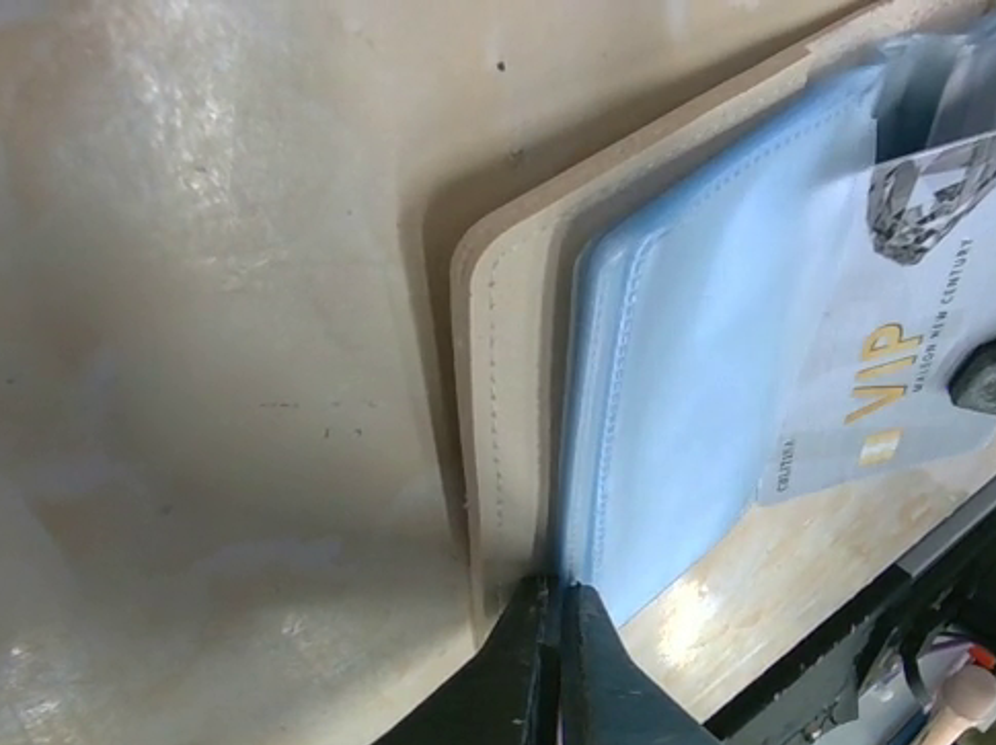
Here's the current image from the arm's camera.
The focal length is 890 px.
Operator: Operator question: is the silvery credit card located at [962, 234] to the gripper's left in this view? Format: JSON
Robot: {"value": false}
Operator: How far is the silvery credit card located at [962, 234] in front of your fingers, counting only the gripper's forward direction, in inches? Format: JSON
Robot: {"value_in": 1.7}
